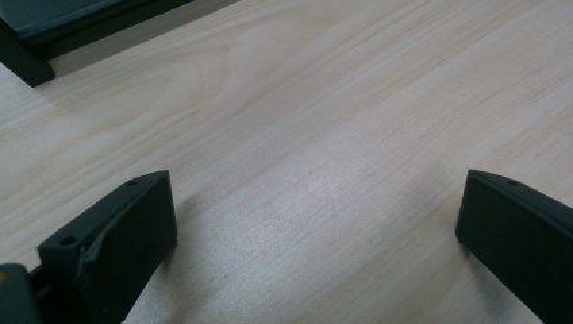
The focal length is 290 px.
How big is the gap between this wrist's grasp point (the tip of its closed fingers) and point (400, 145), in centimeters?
3.8

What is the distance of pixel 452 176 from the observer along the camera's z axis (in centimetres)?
10.8

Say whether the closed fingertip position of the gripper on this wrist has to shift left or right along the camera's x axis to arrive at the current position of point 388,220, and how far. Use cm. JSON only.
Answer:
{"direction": "right", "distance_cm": 2.6}

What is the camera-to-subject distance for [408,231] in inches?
3.91

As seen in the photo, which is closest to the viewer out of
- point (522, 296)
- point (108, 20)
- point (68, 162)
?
point (522, 296)

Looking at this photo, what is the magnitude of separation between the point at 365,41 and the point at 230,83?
0.221 feet

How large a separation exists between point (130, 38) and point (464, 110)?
0.507 feet

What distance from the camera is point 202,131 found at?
0.117m

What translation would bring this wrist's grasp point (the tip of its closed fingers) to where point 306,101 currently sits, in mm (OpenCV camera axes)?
(-1, -33, 10)

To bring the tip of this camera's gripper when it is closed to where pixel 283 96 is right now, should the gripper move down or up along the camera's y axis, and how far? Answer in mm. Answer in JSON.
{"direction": "up", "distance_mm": 35}

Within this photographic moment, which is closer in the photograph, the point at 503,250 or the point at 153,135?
the point at 503,250

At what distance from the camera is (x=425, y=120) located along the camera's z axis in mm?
119

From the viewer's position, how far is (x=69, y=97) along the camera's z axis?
0.124m

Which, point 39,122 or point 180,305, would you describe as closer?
point 180,305

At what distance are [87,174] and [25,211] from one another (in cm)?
2.3

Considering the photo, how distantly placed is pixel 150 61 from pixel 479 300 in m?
0.157

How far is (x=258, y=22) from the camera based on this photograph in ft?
0.476

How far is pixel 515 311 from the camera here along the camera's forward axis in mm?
86

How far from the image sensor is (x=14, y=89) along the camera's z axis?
0.411 ft

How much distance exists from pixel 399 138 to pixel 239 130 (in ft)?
0.207

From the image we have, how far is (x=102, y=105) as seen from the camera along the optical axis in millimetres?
122

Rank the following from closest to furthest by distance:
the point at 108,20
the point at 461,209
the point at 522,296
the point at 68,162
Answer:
the point at 522,296
the point at 461,209
the point at 68,162
the point at 108,20

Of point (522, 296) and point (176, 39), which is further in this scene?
point (176, 39)

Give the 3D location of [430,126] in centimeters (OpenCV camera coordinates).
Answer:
(5.8, -1.5, 11.8)

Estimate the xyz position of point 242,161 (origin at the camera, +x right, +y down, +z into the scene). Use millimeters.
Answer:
(-17, 0, 111)

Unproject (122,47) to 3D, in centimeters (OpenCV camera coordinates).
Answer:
(-7.7, -5.4, 13.7)
